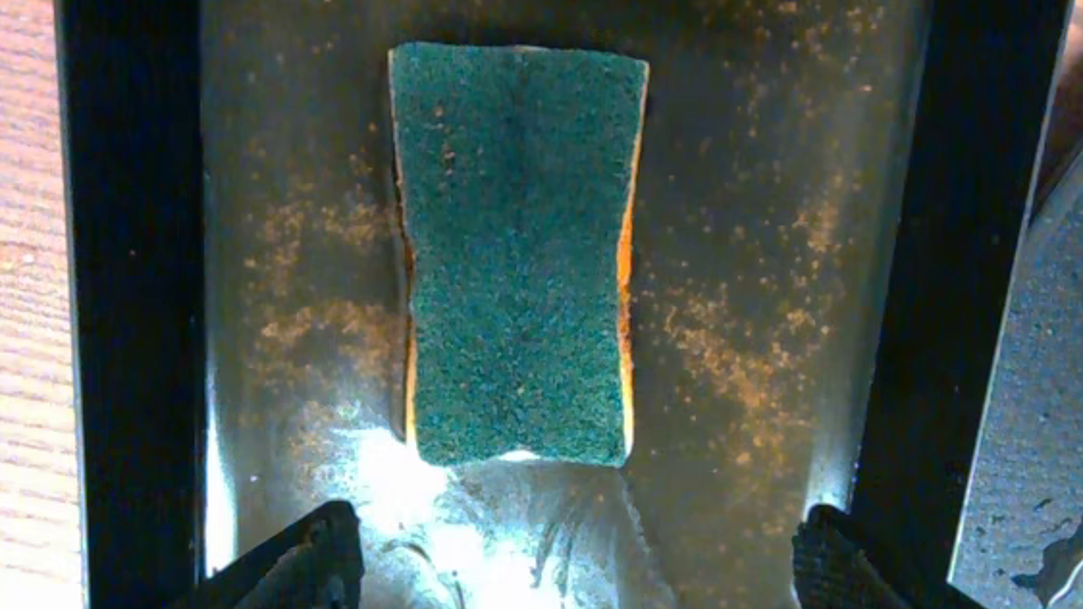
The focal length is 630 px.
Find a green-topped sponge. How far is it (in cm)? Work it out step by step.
Pixel: (517, 247)
Endpoints: (514, 454), (519, 48)
Apparent span = √((519 − 514)² + (454 − 48)²) = 406 px
True span ≈ 8.5 cm
Distance = focal length × true span ÷ apparent span = 630 × 8.5 ÷ 406 = 13.2 cm
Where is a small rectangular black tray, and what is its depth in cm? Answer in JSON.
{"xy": [132, 315], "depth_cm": 12.5}
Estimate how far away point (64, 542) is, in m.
0.160
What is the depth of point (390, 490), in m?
0.164
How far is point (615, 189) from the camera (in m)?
0.130
